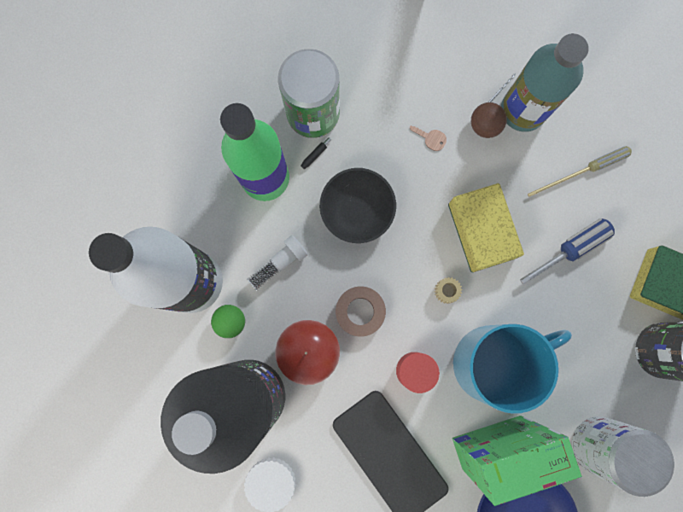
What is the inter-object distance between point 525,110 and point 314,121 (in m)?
0.241

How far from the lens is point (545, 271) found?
84.0 centimetres

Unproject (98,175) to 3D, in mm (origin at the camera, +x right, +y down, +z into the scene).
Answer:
(-299, -99, 854)

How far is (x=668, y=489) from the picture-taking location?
0.811 meters

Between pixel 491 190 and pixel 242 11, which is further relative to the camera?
pixel 242 11

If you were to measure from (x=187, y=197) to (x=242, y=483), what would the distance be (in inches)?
13.69

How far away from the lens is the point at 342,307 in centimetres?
81.6

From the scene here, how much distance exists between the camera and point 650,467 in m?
0.695

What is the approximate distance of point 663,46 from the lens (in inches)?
34.32

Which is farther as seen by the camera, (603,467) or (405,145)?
(405,145)

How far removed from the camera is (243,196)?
0.851 metres

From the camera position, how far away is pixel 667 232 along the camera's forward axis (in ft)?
2.772

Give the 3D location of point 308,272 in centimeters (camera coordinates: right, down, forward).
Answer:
(-4.0, 2.0, 84.0)

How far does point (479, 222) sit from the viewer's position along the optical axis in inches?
31.72

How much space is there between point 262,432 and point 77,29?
582mm

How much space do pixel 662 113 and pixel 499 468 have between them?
501 millimetres

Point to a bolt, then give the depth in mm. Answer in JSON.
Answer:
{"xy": [279, 262], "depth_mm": 816}

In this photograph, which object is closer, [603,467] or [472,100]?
[603,467]
